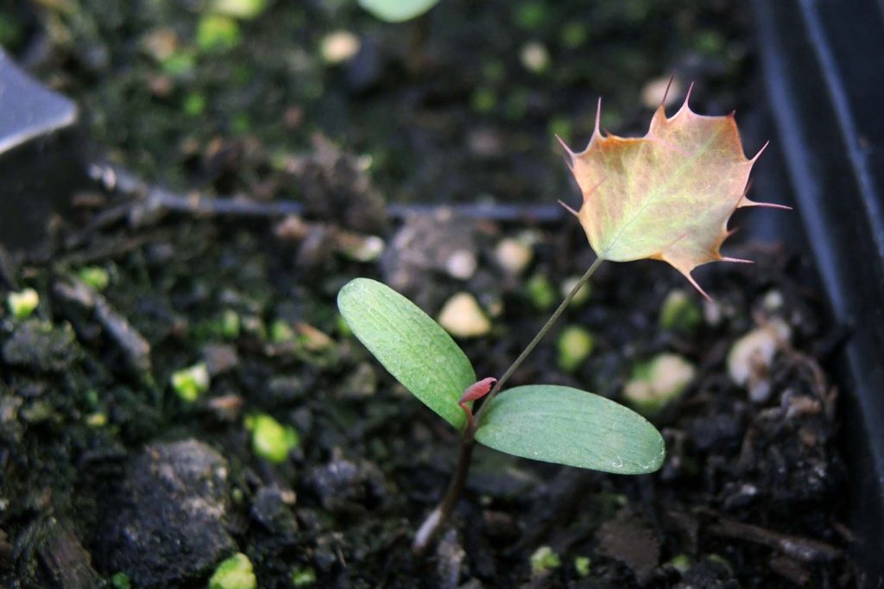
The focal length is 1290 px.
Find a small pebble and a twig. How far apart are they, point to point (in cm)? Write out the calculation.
Small pebble: pixel (464, 317), depth: about 16.1 cm
Twig: pixel (278, 210), depth: about 17.1 cm
Gap across the image: about 2.8 cm
Depth gap = 17.1 - 16.1 = 1.0 cm
Total distance = sqrt(gap across the image^2 + depth gap^2) = sqrt(2.8^2 + 1.0^2) = 3.0 cm
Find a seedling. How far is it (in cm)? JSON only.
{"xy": [617, 224], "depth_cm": 11.7}
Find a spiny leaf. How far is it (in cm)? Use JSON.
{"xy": [663, 189], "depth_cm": 11.6}
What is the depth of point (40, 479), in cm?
13.3
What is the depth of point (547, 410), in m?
0.123
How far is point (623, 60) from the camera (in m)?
0.198
